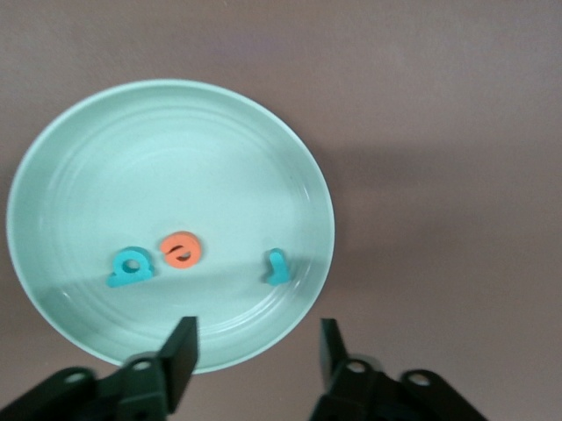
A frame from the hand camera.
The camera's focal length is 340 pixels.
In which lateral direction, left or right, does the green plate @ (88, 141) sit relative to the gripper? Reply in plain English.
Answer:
From the hand's current position, the green plate @ (88, 141) is to the left.
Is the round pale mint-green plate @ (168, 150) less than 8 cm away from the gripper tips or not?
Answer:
no
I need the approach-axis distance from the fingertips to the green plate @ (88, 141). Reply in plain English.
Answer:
Only counting the approach direction, the green plate @ (88, 141) is forward of the fingertip plane by 49 mm.
